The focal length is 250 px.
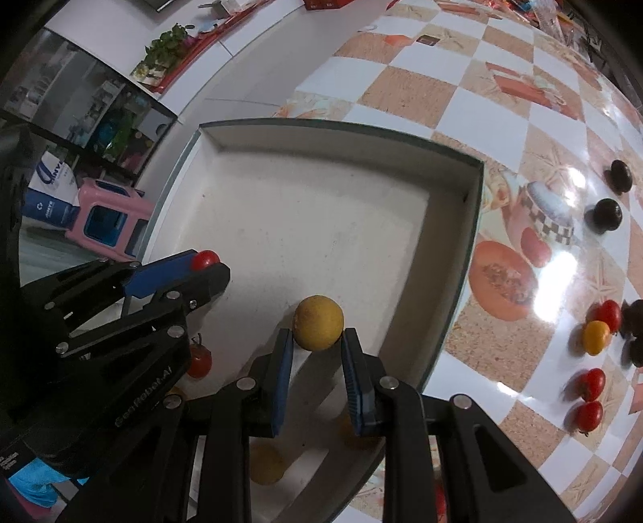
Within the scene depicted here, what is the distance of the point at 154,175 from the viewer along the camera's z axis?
1148 millimetres

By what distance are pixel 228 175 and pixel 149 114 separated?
1471mm

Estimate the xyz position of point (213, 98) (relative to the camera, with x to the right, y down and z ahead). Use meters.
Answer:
(-0.617, -1.065, 1.113)

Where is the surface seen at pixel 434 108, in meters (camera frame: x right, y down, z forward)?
(0.087, -0.123, 0.137)

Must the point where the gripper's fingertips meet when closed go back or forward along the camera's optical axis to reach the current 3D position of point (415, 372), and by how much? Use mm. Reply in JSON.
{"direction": "back", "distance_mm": 25}

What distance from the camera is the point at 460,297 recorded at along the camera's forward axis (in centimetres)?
8.8

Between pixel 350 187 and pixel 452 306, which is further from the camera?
pixel 350 187

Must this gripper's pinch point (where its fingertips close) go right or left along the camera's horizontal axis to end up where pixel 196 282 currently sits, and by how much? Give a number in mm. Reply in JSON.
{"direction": "left", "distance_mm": 65}

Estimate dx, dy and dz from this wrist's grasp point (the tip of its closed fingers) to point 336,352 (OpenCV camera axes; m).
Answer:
(0.010, 0.005, 0.002)

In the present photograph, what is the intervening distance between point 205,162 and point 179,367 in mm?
175

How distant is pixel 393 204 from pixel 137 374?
0.15 m

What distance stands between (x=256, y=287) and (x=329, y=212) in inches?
2.56

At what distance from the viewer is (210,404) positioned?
6.9cm

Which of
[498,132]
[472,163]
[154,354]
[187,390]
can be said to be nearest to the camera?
[154,354]

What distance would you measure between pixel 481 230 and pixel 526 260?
0.04 meters

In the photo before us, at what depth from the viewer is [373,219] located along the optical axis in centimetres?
13.8

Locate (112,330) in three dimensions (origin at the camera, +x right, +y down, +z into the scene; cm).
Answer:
(-8.1, 2.2, 7.2)

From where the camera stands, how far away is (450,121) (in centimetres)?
13.2

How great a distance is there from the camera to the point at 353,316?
0.434 ft

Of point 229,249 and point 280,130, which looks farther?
point 229,249

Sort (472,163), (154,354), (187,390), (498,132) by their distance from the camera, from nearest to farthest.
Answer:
(154,354)
(472,163)
(498,132)
(187,390)

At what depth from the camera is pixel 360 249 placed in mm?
137

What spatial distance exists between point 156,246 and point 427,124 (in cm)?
22.7

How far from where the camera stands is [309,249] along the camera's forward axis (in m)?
0.15

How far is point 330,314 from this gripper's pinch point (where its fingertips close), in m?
0.03

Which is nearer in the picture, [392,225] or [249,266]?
[392,225]

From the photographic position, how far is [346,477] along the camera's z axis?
0.12m
